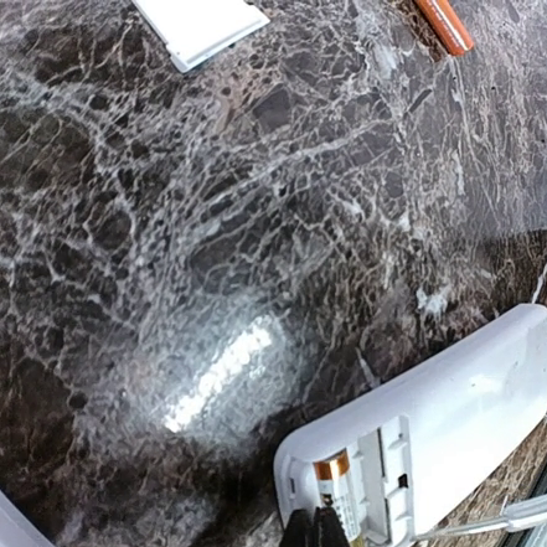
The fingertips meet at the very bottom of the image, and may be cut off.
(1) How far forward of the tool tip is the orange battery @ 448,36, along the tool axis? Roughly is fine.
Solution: I'd say 9 cm.
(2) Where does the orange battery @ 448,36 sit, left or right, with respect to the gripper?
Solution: From what I can see, right.
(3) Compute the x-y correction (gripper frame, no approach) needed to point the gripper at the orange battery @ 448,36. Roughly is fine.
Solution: You'd move 5 cm to the right and 12 cm up.
